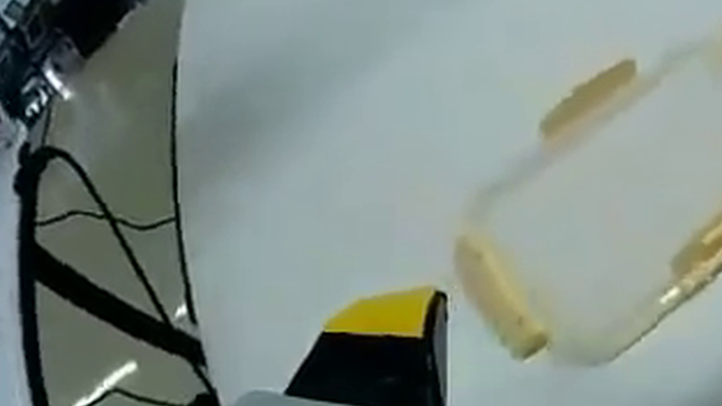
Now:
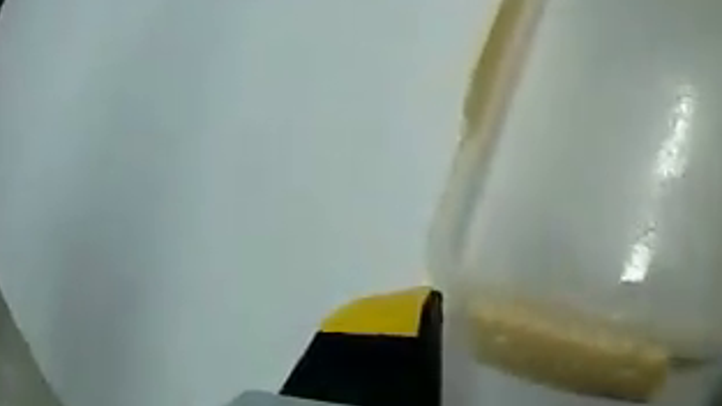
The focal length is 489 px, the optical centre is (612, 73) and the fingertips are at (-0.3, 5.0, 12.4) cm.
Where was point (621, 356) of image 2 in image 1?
[518, 314]
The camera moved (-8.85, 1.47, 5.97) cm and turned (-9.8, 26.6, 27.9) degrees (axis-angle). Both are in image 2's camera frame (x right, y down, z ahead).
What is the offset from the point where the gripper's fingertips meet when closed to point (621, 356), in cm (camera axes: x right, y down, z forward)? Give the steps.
Same point in image 1: (518, 314)
Lens distortion: large, but it mostly cancels out here
Without the rotation = (518, 314) rotated by (9.8, -26.6, -27.9) degrees = (395, 320)
Parallax in x = 395 - 621 = -226 px
Pixels from centre = 395 - 612 = -217 px
Depth = (focal length × move right - pixels from centre × move ahead) / parallax = (489 × (-8.85) - (-217) × 5.97) / (-226) = (-4327.65 - (-1295.49)) / (-226) = -3032.16 / (-226) = 13.4 cm
Right of the camera ≈ 0.3 cm
Down from the camera ≈ 8.8 cm
From the fingertips = (right, down, depth) - fingertips = (0.3, 8.8, 13.4) - (-0.3, 5.0, 12.4) = (0.6, 3.8, 1.0) cm
Between the fingers? no
